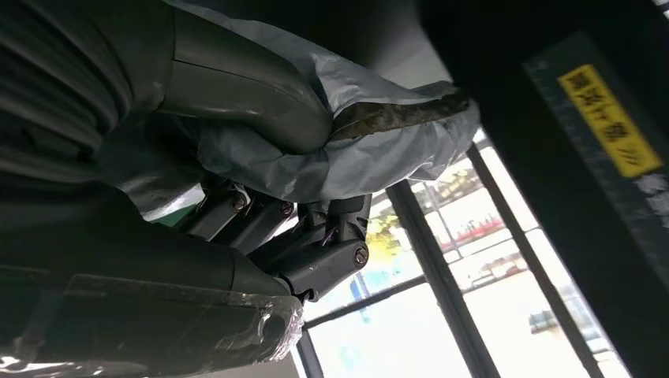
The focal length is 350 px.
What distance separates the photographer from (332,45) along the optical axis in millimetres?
341

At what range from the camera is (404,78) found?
0.468 meters

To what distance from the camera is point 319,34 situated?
1.040 ft

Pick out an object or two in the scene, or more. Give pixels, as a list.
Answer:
- crumpled grey parcel (371,153)
